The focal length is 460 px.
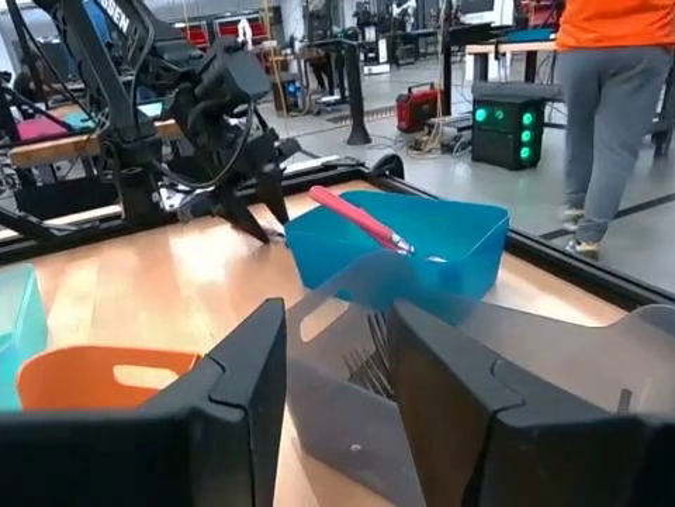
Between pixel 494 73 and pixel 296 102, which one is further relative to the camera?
pixel 296 102

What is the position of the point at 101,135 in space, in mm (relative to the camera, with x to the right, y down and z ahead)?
(-332, -165, 609)

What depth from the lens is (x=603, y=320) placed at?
1.259 feet

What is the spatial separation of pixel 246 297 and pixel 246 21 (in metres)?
5.100

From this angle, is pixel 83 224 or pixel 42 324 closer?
pixel 42 324

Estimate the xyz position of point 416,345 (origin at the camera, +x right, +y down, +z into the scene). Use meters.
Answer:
(0.015, 0.017, 0.089)

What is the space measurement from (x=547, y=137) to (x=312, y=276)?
413.1 cm

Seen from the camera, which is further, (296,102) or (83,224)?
(296,102)

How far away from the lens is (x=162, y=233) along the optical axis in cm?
67.1

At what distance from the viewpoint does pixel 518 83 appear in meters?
3.674

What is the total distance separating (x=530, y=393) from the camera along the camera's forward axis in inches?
2.67

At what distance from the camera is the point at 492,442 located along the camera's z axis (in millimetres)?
65

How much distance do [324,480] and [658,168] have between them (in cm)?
378.4

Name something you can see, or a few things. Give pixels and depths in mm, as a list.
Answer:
- table (222, 299): 469 mm

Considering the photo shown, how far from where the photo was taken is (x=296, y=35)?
490.5cm

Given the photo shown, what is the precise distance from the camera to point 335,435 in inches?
9.97

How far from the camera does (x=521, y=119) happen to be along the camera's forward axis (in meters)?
3.471

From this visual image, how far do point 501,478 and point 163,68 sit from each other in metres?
0.563
